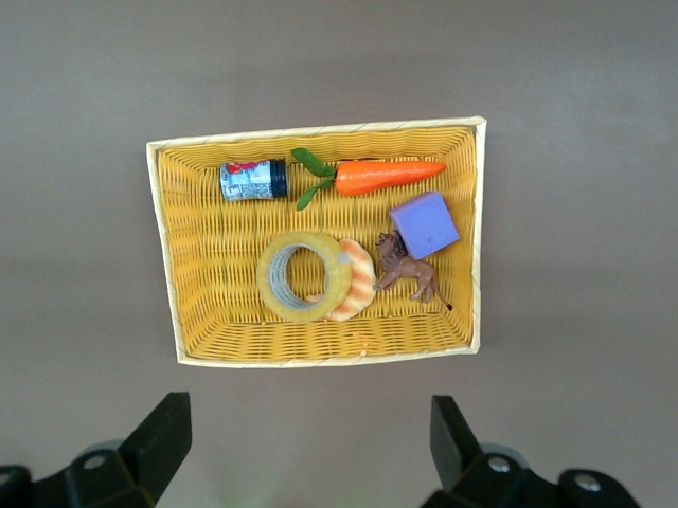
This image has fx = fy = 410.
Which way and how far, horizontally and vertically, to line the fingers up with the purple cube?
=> 110 millimetres right; 64 millimetres up
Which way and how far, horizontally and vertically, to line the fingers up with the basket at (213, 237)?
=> 157 millimetres left; 39 millimetres up
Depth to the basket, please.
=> ~550 millimetres
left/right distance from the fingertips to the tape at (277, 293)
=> 67 millimetres left
